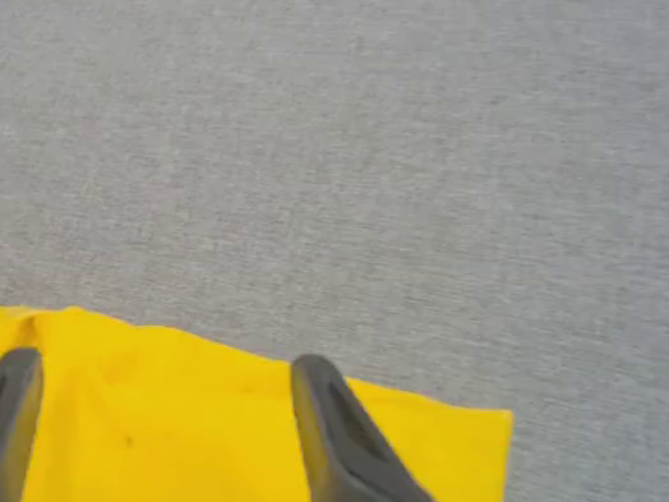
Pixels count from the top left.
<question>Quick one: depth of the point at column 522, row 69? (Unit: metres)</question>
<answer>0.260 metres</answer>
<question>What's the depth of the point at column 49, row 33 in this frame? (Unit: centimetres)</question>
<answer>28.7 centimetres</answer>
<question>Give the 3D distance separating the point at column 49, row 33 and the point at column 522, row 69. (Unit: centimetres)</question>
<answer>20.2 centimetres</answer>
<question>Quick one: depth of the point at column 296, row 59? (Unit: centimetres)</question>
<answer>26.8 centimetres</answer>
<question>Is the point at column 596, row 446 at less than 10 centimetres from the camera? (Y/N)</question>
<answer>N</answer>
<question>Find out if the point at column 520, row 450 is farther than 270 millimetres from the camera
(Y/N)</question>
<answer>N</answer>
